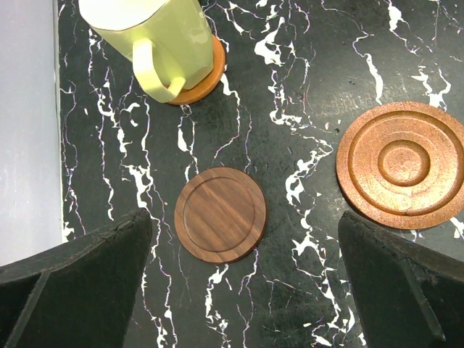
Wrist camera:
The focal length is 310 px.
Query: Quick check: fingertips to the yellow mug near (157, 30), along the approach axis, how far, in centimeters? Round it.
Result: About 15 cm.
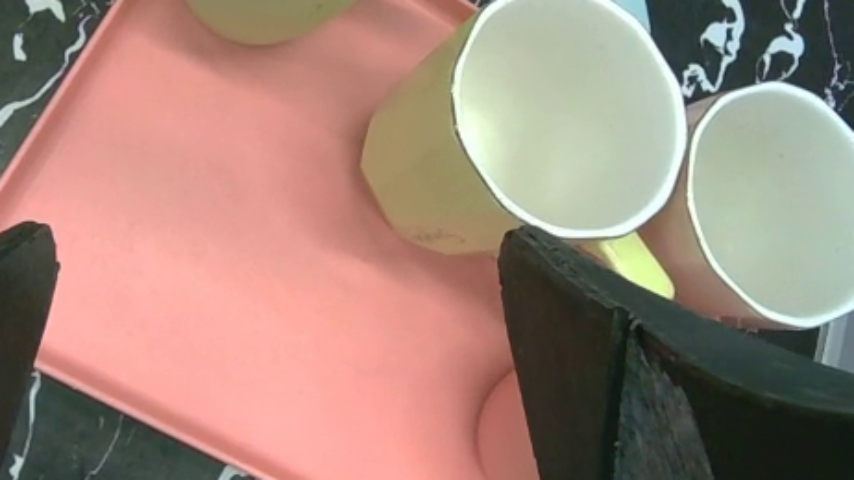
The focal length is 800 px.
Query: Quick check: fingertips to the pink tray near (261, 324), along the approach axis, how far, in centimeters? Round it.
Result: About 7 cm.
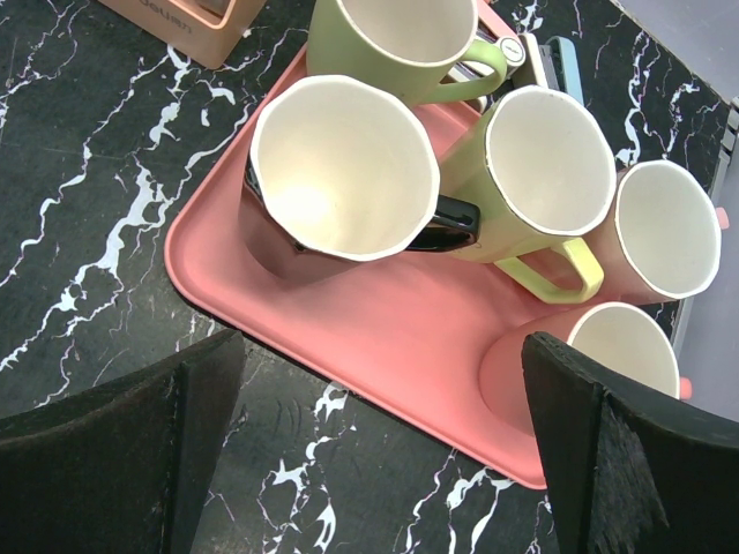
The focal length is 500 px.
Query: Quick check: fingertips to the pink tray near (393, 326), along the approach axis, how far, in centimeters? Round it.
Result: About 11 cm.
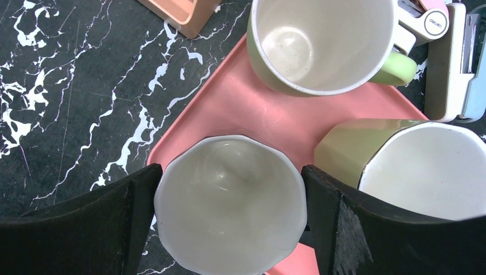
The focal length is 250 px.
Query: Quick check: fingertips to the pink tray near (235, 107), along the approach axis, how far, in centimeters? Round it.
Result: About 9 cm.
